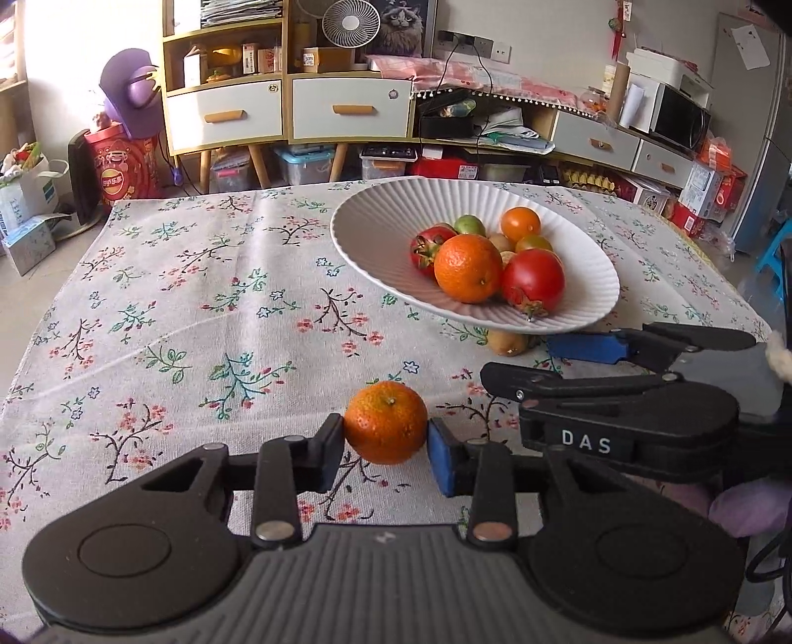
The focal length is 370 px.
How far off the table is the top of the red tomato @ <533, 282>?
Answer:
61mm
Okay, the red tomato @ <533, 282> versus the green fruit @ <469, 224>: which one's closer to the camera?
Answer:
the red tomato
